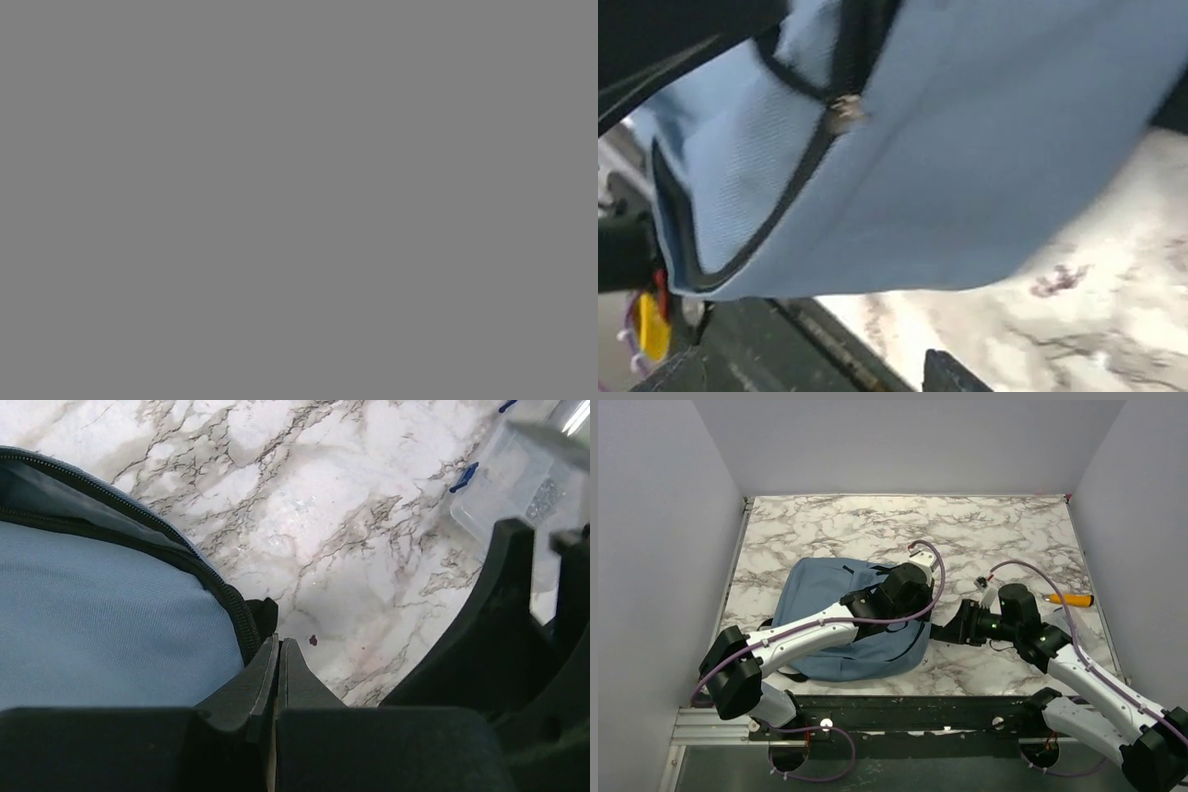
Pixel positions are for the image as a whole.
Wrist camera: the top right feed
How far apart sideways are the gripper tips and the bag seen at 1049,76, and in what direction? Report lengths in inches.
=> right by 2.5 in
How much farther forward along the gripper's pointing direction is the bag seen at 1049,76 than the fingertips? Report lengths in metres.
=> 0.072 m
